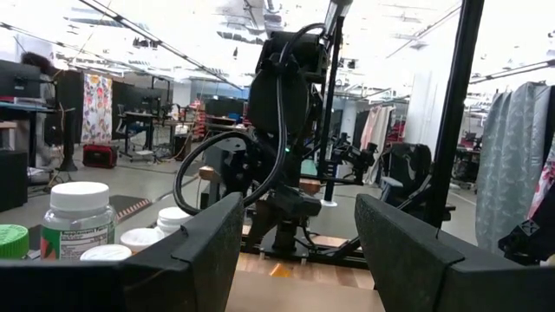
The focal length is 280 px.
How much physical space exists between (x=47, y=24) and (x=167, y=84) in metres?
1.986

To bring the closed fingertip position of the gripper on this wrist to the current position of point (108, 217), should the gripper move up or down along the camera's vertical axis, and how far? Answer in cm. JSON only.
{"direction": "down", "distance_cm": 4.4}

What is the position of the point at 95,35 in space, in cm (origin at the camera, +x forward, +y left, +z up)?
(490.5, 324.1, 216.1)

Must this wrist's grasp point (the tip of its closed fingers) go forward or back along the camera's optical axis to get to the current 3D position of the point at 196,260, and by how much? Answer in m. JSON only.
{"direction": "back", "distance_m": 0.050}

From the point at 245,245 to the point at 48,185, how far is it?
3.735m

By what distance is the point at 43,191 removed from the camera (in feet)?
10.329

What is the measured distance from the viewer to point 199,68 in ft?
17.308

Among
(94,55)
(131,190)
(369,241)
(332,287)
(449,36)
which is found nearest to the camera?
(369,241)

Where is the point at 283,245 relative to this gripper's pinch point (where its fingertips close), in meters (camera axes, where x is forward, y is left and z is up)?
(0.623, 0.000, -0.209)

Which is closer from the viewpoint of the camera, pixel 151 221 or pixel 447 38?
pixel 151 221

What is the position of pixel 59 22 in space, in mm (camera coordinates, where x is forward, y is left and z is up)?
(4626, 3664, 2255)

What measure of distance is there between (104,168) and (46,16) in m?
2.610

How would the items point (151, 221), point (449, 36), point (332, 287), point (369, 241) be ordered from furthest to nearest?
point (449, 36) → point (151, 221) → point (332, 287) → point (369, 241)

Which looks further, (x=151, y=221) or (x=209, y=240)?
(x=151, y=221)

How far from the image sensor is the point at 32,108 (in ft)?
10.612

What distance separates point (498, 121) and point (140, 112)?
5267 mm

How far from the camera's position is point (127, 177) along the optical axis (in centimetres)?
408.2

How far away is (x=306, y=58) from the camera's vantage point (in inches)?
13.26

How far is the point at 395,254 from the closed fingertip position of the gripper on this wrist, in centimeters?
4.0

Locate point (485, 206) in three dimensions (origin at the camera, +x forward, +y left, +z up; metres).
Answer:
(2.486, -1.844, -0.435)

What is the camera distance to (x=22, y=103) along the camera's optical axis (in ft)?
10.684

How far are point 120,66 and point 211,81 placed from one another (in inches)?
64.49

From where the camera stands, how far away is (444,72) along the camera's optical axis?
4.103 m

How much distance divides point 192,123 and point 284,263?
508.2 cm

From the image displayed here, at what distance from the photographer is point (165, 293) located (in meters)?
0.046

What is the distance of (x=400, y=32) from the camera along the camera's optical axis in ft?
15.338

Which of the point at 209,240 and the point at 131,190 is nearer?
the point at 209,240
